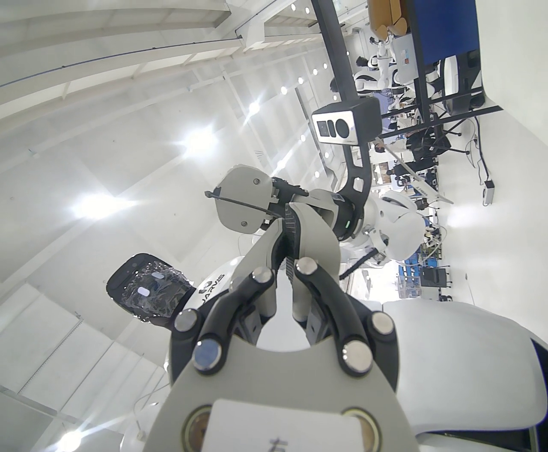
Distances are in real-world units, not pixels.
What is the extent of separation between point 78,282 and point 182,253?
1466 millimetres

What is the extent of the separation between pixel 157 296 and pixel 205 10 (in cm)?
464.0

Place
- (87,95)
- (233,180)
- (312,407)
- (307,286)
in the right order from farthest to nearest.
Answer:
(87,95) > (233,180) > (307,286) > (312,407)

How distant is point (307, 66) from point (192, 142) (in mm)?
4494

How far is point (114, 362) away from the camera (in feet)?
9.366

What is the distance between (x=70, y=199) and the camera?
2352 mm

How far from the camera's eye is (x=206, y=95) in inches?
145.73

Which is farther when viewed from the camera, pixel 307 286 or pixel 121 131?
pixel 121 131

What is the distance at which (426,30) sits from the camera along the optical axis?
1.044 m

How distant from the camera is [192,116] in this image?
3.511 metres

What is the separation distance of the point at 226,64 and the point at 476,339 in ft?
16.953

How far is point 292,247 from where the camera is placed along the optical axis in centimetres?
10.6

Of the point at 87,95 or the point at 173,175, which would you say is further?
the point at 173,175

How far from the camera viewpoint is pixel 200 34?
3.421m

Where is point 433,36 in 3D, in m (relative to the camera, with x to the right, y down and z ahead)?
(0.798, -0.978, 1.055)

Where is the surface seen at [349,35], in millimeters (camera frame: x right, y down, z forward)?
(1593, -4534, 4996)

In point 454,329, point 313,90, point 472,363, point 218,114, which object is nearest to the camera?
point 472,363

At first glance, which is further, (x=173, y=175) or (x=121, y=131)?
(x=173, y=175)

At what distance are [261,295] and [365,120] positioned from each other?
0.167 m

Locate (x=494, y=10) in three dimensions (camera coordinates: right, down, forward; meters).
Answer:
(0.341, -0.338, 0.293)

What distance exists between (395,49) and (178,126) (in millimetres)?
3447

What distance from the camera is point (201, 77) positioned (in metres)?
3.619

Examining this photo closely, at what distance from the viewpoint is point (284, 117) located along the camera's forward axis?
5263mm
